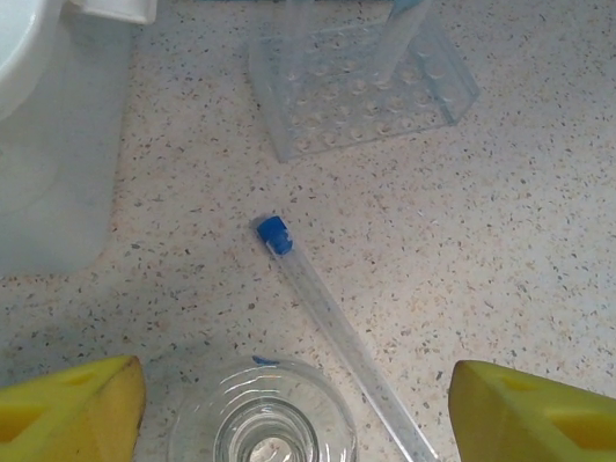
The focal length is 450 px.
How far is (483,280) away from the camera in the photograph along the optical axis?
0.279 meters

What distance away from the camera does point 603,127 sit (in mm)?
343

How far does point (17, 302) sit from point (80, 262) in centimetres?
4.2

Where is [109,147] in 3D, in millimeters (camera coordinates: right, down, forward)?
(-105, -44, 232)

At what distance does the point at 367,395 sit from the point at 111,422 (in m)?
0.181

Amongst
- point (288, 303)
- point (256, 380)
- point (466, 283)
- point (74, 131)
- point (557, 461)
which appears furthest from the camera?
point (466, 283)

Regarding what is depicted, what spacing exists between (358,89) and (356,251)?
0.122m

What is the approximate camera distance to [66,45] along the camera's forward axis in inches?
5.81

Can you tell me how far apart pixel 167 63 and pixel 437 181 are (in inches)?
7.89

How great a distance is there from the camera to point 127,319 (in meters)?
0.237

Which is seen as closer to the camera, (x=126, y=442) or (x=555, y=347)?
(x=126, y=442)

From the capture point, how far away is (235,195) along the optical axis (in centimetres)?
27.5

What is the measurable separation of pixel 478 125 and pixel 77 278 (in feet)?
0.922

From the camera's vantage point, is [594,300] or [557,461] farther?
[594,300]

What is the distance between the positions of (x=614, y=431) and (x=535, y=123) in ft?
1.020

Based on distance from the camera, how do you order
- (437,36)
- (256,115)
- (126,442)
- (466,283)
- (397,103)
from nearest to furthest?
1. (126,442)
2. (466,283)
3. (256,115)
4. (397,103)
5. (437,36)

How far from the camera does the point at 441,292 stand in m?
0.272

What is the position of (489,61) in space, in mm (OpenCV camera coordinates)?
(141, -132, 351)

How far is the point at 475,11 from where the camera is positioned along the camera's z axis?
37.1 cm

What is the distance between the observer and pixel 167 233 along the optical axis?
0.258 meters

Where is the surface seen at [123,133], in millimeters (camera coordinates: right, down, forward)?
(-117, -61, 278)

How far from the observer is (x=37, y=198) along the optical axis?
0.489 ft
